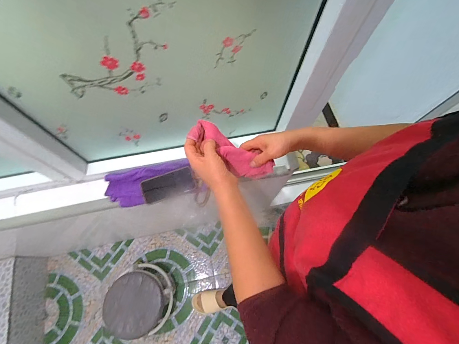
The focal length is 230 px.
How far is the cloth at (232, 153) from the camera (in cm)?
49.1
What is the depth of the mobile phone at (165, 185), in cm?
71.8
